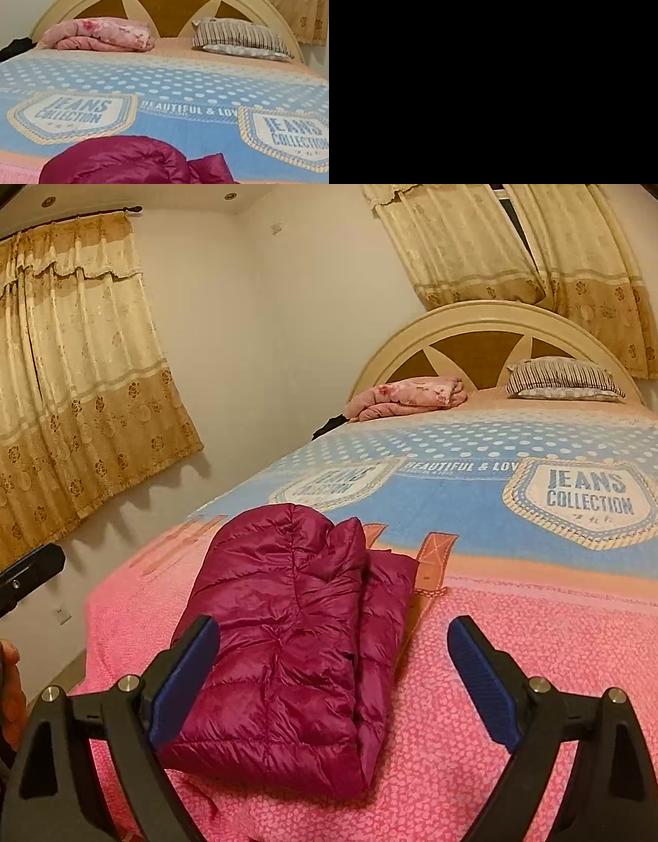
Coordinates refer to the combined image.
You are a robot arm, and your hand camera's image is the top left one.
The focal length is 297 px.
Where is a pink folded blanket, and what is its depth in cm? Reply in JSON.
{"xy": [102, 35], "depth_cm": 144.5}
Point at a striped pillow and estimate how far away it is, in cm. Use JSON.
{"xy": [242, 39], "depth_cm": 159.7}
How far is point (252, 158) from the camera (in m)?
0.57
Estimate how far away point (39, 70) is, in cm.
109.5
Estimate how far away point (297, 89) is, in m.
1.07
